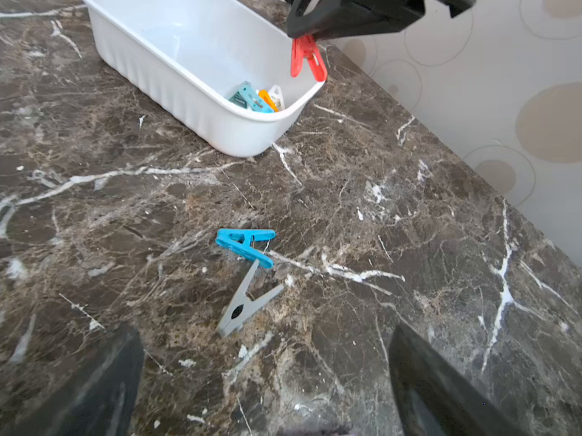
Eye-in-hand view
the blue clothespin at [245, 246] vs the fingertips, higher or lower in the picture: higher
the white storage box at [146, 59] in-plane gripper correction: left by 105 mm, then up by 63 mm
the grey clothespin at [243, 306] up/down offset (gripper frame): down by 74 mm
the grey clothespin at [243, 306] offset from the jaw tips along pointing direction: 77 mm
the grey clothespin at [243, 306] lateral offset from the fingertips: left by 14 mm
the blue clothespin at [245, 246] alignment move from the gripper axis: left by 14 mm, then down by 58 mm
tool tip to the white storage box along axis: 212 mm
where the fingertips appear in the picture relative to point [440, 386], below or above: above
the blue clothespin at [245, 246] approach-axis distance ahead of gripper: 117 mm
